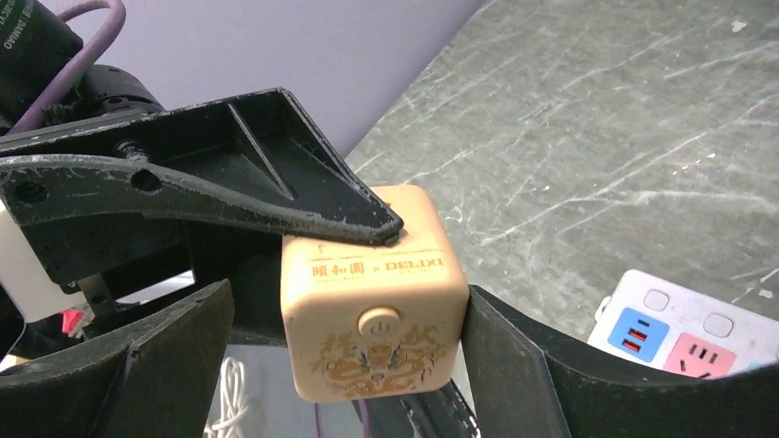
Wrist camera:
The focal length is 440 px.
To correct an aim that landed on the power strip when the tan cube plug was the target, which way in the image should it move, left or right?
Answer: left
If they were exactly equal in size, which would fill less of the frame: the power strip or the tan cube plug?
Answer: the power strip
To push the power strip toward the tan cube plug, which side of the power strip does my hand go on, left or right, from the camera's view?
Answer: right
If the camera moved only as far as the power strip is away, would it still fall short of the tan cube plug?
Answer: no
